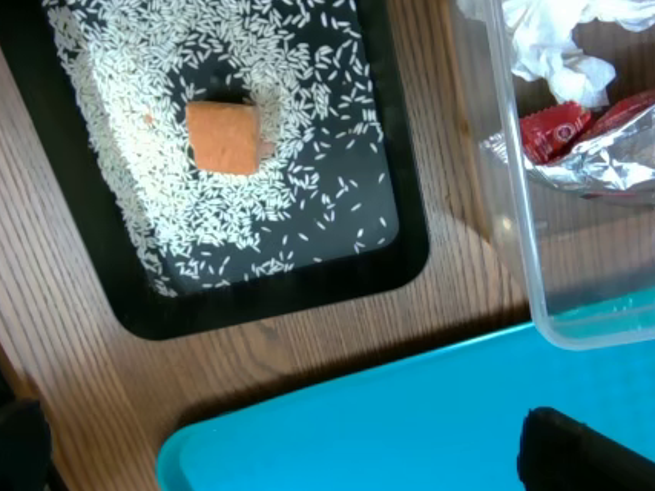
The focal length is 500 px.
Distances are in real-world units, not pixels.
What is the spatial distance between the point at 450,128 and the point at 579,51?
7.3 cm

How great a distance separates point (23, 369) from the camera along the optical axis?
341 millimetres

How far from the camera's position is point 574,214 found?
31.6 centimetres

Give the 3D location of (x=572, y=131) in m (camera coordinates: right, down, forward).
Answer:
(0.120, -0.056, 0.256)

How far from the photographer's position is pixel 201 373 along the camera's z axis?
1.138ft

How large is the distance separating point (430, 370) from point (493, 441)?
0.08 metres

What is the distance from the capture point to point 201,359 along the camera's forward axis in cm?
34.3

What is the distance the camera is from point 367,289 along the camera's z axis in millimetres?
295

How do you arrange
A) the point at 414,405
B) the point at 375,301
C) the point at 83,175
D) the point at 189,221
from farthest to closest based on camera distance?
the point at 414,405, the point at 375,301, the point at 189,221, the point at 83,175

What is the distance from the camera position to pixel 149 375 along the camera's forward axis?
34.6 centimetres

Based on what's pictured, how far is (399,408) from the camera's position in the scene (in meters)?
0.36

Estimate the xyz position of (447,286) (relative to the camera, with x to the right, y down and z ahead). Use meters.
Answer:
(0.077, 0.026, 0.330)

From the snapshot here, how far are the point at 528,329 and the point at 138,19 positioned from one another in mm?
304

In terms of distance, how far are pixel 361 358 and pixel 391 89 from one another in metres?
0.18

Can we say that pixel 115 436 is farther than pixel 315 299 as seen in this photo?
Yes

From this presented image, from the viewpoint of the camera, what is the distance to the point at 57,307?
0.33 meters

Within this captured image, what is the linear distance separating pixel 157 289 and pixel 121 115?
0.366 feet

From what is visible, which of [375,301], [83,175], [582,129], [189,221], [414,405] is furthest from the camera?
[414,405]

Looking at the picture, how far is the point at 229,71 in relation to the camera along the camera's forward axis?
275 millimetres

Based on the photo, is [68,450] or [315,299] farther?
[68,450]

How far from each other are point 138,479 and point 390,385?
212 mm

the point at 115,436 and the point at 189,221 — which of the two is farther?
the point at 115,436

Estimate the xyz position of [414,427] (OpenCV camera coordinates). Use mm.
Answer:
(62, 131, 363)
